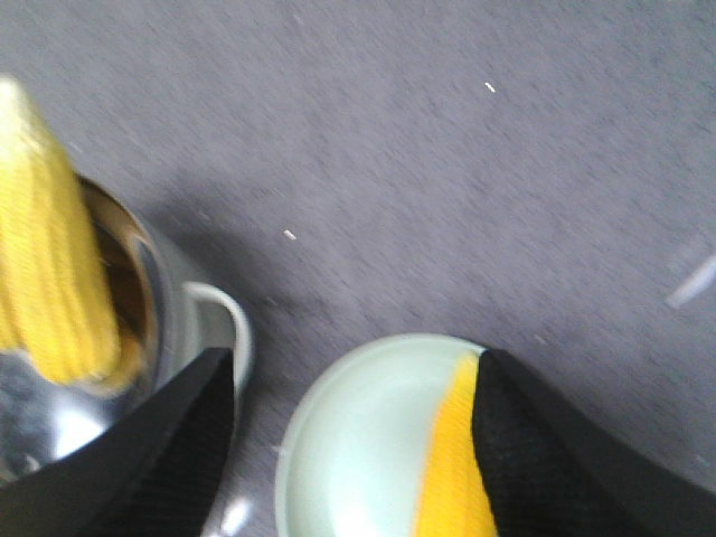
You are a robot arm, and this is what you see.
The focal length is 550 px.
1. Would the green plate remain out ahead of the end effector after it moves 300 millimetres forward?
no
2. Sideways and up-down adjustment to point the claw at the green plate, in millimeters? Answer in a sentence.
The planar move that aligns the end effector with the green plate is 0 millimetres left and 191 millimetres down.
